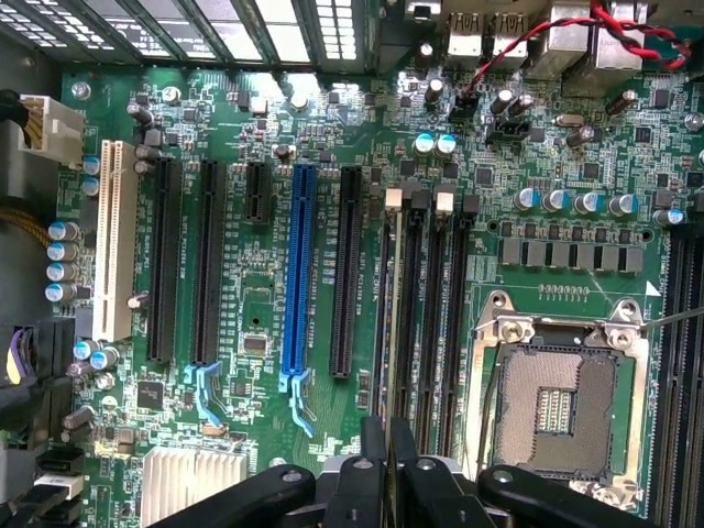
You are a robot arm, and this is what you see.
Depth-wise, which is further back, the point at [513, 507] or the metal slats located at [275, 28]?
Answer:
The metal slats located at [275, 28]
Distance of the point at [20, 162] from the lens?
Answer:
7.3 in
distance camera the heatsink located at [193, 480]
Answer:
7.5 in
